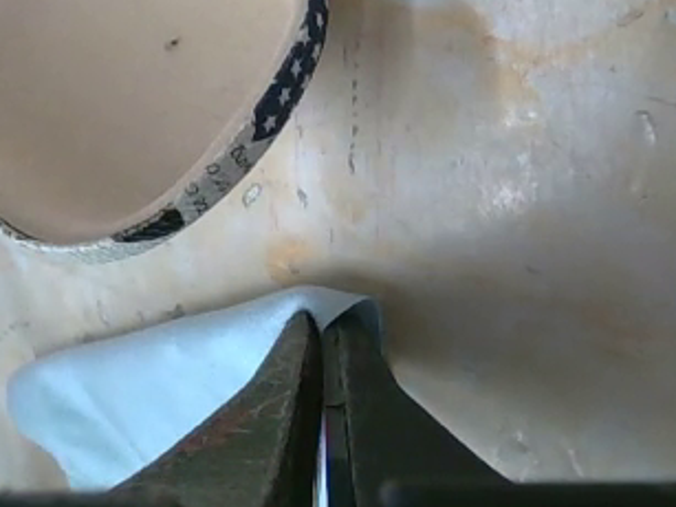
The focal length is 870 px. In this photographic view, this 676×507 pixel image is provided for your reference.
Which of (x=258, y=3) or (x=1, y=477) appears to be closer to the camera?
(x=258, y=3)

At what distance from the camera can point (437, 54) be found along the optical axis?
0.121 m

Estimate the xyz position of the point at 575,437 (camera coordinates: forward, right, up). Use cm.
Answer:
(12.8, 3.5, -2.7)

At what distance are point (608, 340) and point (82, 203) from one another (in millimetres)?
75

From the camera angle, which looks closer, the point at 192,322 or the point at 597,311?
the point at 597,311

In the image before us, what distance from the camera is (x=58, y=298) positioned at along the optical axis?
0.737 ft

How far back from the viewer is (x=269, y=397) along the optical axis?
4.09 inches

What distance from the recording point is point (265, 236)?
6.30 inches

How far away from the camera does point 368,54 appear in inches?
5.10

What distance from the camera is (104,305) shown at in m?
0.210

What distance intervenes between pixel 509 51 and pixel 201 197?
0.045 meters

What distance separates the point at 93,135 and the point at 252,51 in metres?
0.028

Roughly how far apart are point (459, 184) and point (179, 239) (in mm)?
73

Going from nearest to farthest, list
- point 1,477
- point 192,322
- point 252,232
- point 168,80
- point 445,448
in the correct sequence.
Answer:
point 445,448, point 168,80, point 252,232, point 192,322, point 1,477

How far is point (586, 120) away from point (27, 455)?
22.5 centimetres

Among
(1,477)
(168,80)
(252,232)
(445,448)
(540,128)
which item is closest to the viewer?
(445,448)

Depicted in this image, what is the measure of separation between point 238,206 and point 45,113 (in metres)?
0.040

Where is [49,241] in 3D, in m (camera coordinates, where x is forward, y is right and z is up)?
(0.112, -0.037, 0.002)

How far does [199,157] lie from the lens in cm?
12.1

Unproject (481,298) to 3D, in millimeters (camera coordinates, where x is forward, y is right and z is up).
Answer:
(131, 22, -7)

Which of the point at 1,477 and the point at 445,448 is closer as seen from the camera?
the point at 445,448

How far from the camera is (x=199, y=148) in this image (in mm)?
122

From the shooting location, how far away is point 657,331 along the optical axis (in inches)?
4.44
